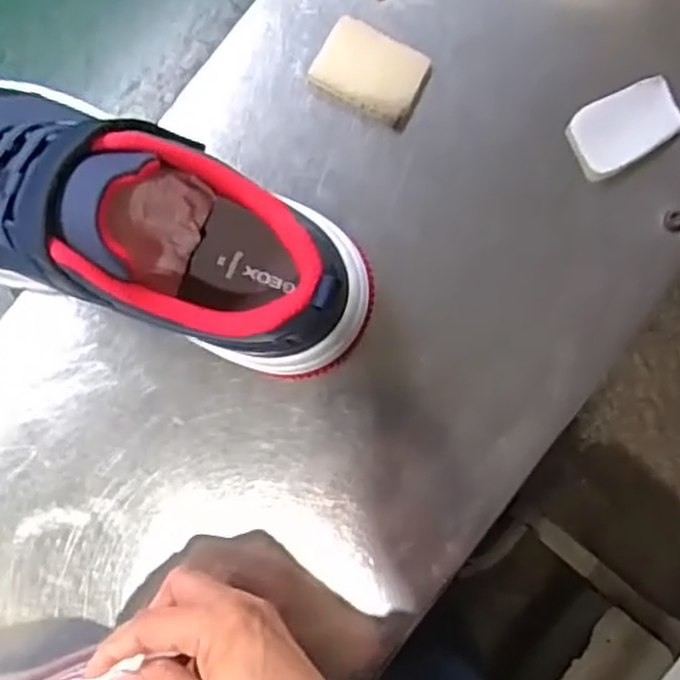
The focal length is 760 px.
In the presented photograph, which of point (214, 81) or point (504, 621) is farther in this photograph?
point (504, 621)

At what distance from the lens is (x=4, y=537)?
0.39 meters

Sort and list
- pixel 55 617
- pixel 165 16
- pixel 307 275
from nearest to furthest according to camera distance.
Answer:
pixel 307 275
pixel 55 617
pixel 165 16

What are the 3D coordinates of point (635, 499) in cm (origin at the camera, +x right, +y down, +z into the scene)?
(43.0, 23.2, 108.3)

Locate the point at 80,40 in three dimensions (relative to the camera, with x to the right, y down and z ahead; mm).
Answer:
(-146, -168, 444)

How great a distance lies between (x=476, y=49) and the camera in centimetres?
41.2

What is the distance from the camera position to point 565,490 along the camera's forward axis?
1.10m

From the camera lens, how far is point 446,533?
393 millimetres

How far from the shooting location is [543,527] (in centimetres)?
97.7

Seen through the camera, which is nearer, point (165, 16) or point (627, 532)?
point (165, 16)

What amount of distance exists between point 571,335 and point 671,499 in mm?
802

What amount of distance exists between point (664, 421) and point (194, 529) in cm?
88.8

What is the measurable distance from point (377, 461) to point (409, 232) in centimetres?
12.1

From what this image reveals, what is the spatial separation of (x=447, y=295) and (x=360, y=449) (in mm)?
93

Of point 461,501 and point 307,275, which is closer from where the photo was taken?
point 307,275

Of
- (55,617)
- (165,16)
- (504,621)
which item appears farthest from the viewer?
(504,621)

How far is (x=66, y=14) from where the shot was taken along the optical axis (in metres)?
0.45

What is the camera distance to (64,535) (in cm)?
39.0

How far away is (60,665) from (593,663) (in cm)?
68.6

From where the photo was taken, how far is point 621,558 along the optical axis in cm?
107.9

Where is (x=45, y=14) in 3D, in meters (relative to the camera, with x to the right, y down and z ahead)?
(-0.166, -0.184, 0.446)

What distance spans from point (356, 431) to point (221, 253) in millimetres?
115

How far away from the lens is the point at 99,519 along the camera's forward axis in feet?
1.28
